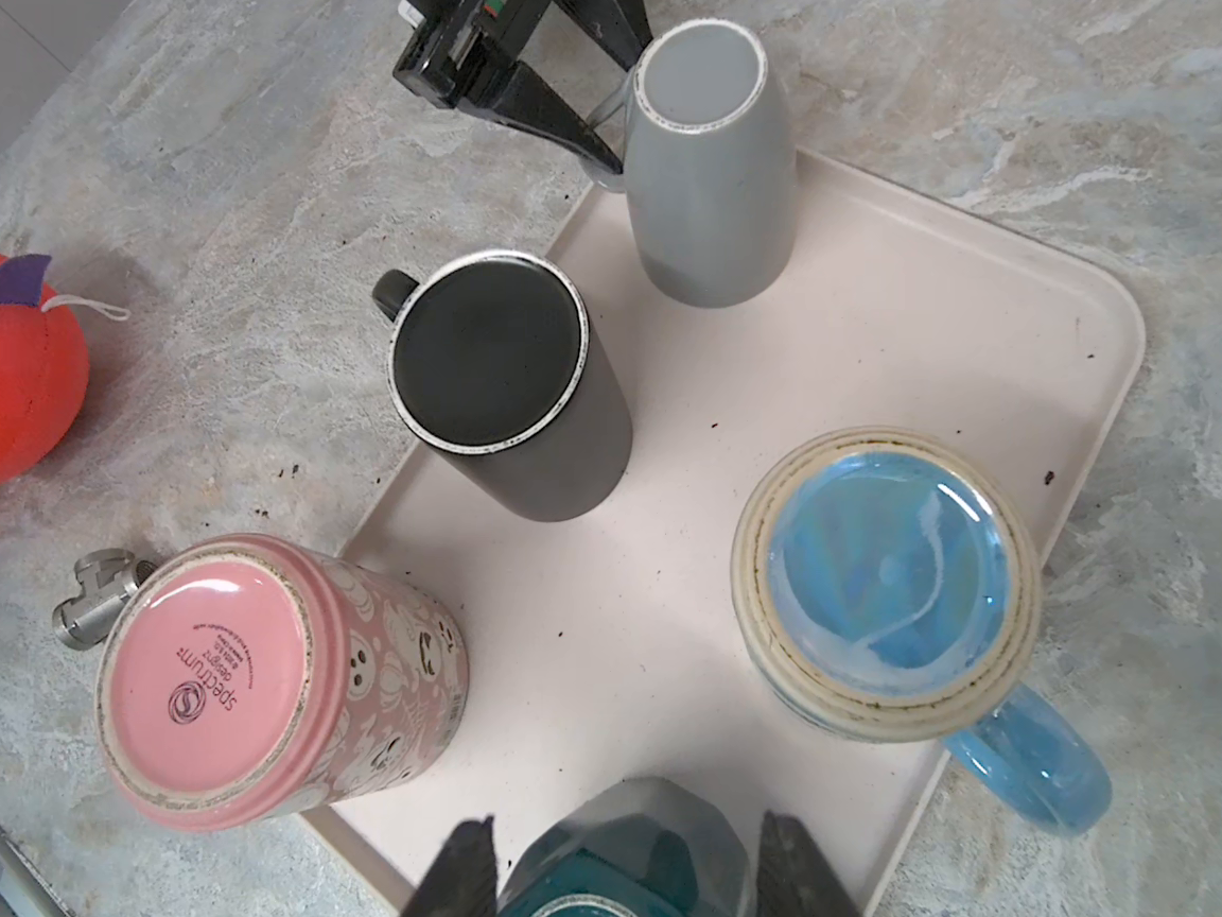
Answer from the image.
For a two-finger grasp, how wide is the grey mug at [706, 179]? -> 7.6 cm
how long is the grey mug at [706, 179] -> 11.5 cm
The grey mug at [706, 179] — depth? -> 29.5 cm
